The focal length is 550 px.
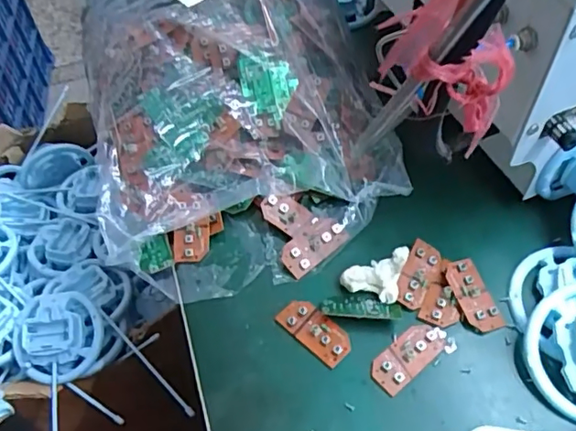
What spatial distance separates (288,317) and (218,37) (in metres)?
0.257

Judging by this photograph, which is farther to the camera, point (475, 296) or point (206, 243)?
point (206, 243)

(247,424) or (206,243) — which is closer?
(247,424)

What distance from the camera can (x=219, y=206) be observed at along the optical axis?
47.0cm

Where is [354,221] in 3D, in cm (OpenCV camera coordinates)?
(5.7, 0.6, 46.8)

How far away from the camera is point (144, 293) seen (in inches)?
26.56

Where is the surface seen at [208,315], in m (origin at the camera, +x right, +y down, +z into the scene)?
(-0.063, 0.080, 0.435)

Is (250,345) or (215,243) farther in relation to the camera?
(215,243)

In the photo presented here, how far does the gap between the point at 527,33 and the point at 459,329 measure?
211 millimetres

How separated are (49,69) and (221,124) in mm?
1456

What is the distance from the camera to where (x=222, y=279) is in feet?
1.498

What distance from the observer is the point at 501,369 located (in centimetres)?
39.9

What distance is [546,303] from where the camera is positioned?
0.404m

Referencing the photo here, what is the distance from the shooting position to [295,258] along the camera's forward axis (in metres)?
0.456

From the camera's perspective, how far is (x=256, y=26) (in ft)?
1.670

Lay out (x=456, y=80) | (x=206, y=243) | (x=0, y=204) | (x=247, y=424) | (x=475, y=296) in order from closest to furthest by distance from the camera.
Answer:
1. (x=456, y=80)
2. (x=247, y=424)
3. (x=475, y=296)
4. (x=206, y=243)
5. (x=0, y=204)

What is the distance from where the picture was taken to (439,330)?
0.416 meters

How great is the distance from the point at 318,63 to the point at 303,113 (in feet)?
0.158

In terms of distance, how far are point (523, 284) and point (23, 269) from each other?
624 mm

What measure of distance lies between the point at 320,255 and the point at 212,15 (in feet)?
0.774

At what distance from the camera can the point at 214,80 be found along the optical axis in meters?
0.498

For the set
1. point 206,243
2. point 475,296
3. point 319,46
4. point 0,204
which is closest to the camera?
point 475,296

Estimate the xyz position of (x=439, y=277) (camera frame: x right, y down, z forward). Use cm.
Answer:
(12.2, 5.1, 44.2)
